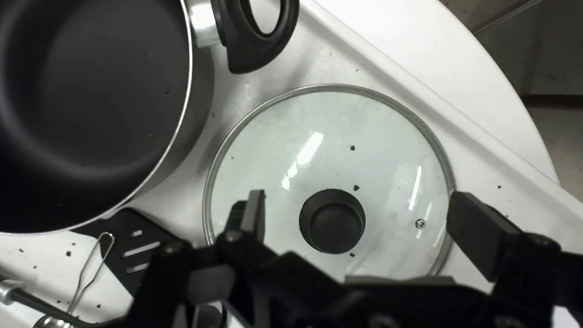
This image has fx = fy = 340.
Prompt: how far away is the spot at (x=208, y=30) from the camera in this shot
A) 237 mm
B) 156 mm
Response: A

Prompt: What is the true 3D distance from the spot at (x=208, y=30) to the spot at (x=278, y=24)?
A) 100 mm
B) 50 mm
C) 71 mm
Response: B

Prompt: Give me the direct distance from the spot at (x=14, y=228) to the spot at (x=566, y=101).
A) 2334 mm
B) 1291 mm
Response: B

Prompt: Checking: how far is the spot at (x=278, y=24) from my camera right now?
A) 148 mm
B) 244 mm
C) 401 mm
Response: B

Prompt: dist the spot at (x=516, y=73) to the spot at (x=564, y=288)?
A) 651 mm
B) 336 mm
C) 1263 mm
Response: C

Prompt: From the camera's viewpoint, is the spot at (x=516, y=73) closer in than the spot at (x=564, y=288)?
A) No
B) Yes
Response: A

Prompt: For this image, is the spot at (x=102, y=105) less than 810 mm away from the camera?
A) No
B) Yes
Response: B

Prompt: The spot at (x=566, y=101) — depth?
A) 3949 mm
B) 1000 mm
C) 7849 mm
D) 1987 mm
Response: B

